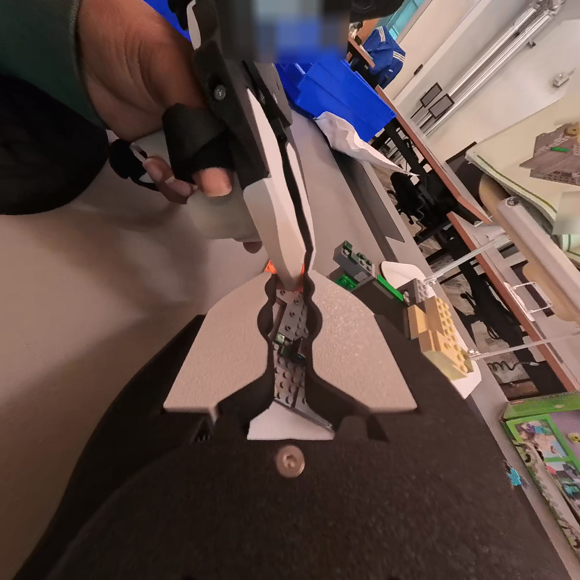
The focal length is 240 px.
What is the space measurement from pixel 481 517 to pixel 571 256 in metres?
0.37

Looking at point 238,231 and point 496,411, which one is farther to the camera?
point 496,411

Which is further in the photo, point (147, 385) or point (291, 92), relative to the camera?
point (291, 92)

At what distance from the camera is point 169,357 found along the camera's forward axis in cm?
7.7

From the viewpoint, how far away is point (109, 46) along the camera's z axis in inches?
4.62

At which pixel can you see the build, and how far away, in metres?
[291, 345], 0.204 metres

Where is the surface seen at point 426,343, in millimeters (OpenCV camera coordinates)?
(86, 34, 153)

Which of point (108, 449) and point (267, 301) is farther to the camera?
point (267, 301)

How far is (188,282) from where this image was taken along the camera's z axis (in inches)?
7.15

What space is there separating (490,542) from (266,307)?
8.1 centimetres

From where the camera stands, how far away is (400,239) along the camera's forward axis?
523mm

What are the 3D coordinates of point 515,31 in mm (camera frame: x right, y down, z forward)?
(3273, -3751, 3536)

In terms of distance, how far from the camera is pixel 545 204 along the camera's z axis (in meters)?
0.28

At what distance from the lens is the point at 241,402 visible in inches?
2.62

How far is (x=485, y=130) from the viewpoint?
384.3 cm

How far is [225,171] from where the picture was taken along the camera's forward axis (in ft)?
0.38

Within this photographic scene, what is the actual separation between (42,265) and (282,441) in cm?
16.5

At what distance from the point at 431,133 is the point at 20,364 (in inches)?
232.29
